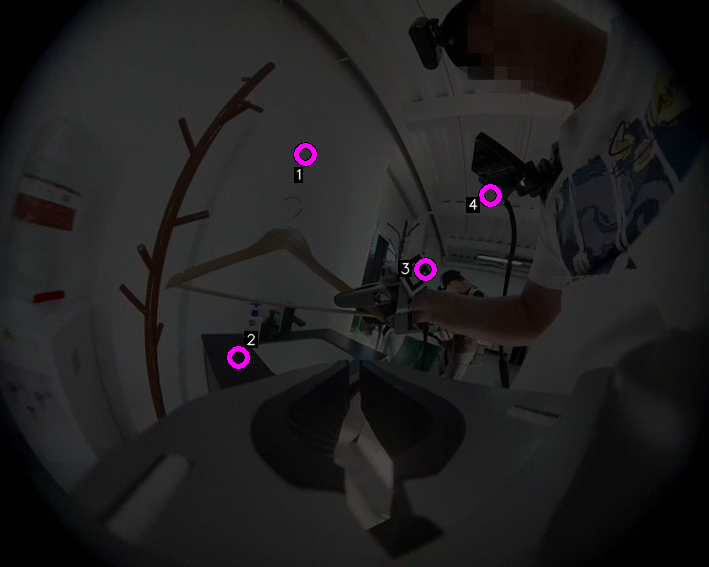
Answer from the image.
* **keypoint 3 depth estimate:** 30 cm
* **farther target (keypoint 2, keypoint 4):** keypoint 4
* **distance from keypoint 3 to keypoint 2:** 65 cm
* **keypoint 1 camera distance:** 76 cm
